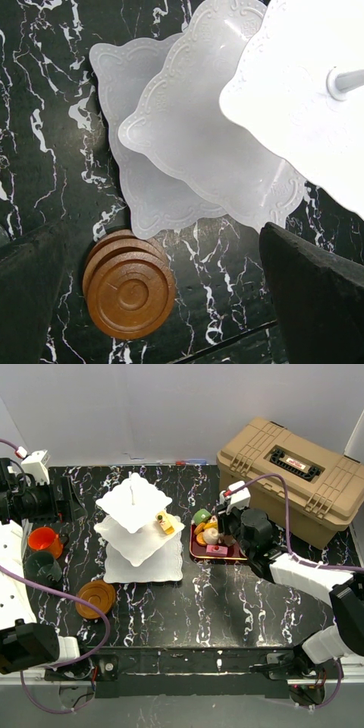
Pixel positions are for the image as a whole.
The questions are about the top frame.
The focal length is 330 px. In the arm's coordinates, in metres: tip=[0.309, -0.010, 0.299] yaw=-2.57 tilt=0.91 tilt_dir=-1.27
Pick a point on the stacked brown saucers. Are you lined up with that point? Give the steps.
Stacked brown saucers: at (129, 285)
Going straight down, the gripper lands at: (93, 196)
Error right in the picture ≈ 0.040 m
Error up in the picture ≈ -0.109 m
Picture right, in the arm's axes = (cos(yaw), sin(yaw)) = (cos(-2.57), sin(-2.57)) = (-0.841, -0.541)
Picture up, in the arm's axes = (-sin(yaw), cos(yaw)) = (0.541, -0.841)
Move = error right · picture right + error up · picture up = 0.040 · (-0.841, -0.541) + (-0.109) · (0.541, -0.841) = (-0.093, 0.070) m
Goal = tip + move = (0.309, -0.010) + (-0.093, 0.070) = (0.216, 0.060) m
Distance to move = √((-0.093)² + 0.070²) = 0.116 m
Lined up (within 0.02 m)? 0.116 ≥ 0.02, so no
